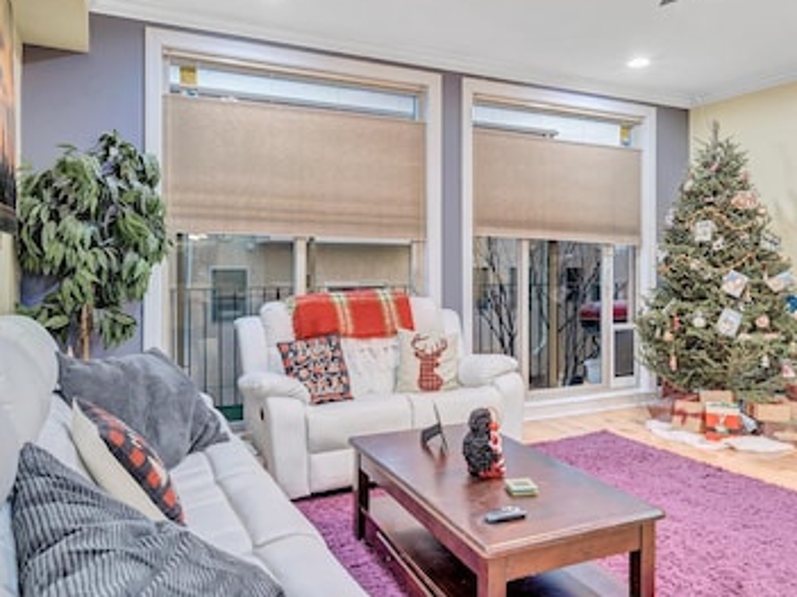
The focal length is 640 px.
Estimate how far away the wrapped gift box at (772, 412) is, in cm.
432.0
